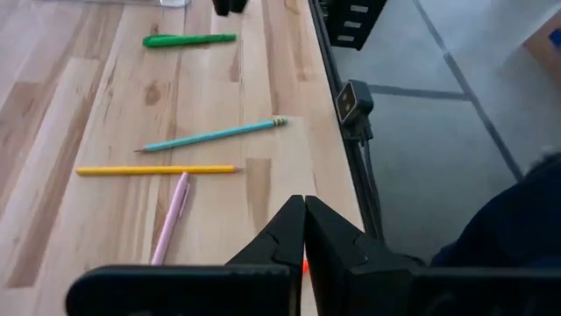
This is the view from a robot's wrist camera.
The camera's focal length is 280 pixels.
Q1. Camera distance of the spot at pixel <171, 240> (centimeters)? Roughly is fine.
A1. 28 cm

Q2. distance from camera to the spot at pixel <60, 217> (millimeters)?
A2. 270 mm

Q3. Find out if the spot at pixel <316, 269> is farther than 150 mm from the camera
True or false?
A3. false

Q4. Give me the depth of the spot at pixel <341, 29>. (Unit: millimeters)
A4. 764 mm

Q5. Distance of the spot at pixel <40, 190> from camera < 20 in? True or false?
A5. true

